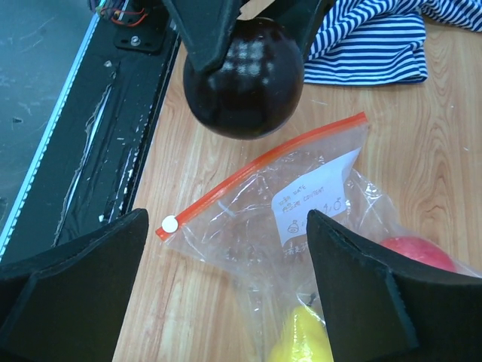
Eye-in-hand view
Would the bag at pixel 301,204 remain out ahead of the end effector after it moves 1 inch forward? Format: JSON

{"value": true}

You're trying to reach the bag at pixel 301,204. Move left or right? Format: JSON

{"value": "right"}

